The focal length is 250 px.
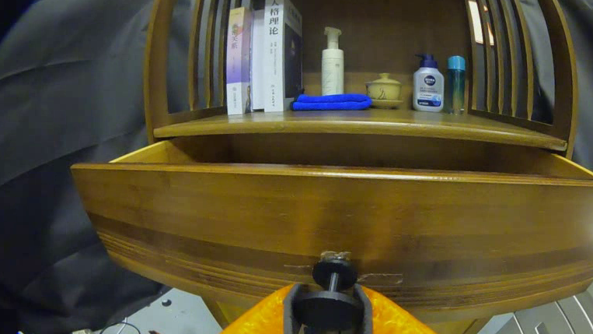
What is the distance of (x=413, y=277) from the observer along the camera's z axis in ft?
0.449

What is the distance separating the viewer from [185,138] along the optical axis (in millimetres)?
335

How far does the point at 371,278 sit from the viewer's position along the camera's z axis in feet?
0.469

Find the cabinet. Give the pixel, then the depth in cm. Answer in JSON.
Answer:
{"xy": [359, 124], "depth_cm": 24.4}

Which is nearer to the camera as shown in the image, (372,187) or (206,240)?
(372,187)

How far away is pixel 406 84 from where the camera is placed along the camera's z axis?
519 mm

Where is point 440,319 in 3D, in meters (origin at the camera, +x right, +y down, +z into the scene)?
(0.106, 0.132, 0.137)

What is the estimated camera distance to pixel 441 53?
46.9cm

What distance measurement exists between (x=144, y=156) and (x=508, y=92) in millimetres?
547

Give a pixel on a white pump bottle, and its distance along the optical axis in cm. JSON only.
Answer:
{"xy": [332, 61], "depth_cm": 45.3}

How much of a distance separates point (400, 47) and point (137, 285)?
1.259 m

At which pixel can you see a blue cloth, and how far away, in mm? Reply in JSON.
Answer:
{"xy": [330, 102], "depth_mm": 419}

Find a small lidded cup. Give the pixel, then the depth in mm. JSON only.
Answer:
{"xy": [384, 89], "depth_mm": 453}

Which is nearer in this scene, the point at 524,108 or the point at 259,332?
the point at 259,332

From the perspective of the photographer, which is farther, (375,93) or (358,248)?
(375,93)

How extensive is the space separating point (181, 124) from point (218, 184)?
223 millimetres

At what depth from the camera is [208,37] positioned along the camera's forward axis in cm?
39.9

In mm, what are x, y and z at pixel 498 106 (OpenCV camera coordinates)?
(356, -140, 342)

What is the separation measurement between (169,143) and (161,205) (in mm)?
172

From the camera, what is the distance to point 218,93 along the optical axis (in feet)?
1.505

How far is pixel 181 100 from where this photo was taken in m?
0.892
